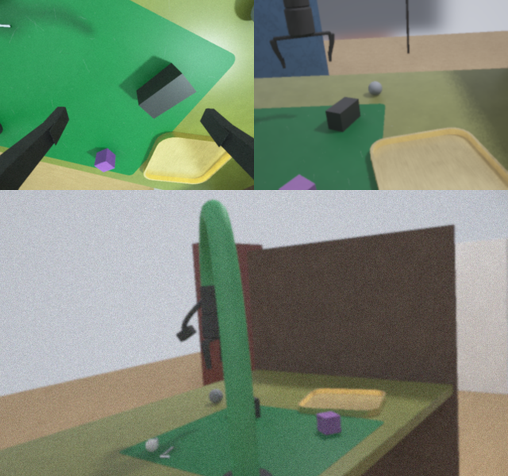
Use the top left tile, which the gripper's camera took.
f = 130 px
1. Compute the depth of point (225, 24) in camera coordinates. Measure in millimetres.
Approximately 196 mm
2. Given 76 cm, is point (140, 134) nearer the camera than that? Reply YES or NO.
YES
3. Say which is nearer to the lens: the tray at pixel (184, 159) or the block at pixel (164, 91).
The block
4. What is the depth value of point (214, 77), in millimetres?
Approximately 242 mm
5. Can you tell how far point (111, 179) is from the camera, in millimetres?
Approximately 1844 mm
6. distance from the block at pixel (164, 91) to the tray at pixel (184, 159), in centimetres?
Approximately 28 cm
